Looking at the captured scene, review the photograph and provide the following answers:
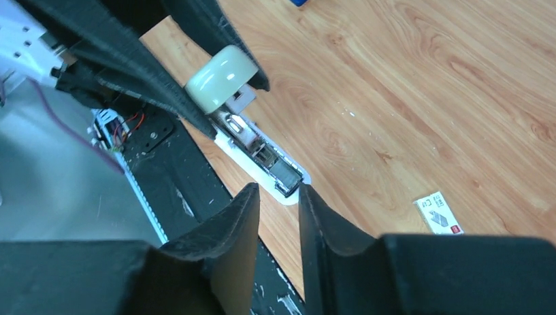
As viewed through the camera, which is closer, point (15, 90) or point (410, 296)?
point (410, 296)

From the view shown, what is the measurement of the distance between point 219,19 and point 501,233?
38.5 cm

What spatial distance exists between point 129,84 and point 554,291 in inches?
6.89

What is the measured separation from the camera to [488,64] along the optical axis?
380 mm

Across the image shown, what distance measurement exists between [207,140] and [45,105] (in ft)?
1.25

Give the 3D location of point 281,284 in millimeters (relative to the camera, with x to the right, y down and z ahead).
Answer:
(5, 169, 391)

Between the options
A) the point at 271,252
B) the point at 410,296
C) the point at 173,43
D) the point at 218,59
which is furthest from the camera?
the point at 173,43

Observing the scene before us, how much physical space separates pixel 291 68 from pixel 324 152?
0.15m

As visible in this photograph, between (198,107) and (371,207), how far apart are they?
309 millimetres

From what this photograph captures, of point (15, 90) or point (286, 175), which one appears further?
point (15, 90)

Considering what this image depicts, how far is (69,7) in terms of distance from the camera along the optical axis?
0.10 m

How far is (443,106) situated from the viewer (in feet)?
1.26

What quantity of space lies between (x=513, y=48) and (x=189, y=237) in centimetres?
47.5

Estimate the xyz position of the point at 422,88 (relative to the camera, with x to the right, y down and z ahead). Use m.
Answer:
(0.198, -0.095, 0.397)

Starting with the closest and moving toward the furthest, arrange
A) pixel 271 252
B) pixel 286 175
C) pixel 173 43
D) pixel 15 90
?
pixel 286 175, pixel 271 252, pixel 173 43, pixel 15 90

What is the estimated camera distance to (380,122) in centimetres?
40.2

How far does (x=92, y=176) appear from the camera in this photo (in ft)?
1.69

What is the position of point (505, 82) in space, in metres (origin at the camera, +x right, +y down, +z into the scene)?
(0.292, -0.096, 0.370)

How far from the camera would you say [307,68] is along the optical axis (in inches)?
17.73

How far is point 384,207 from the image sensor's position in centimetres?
37.8

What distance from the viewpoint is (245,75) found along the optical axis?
12.0cm

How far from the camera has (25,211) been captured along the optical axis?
54.0 centimetres
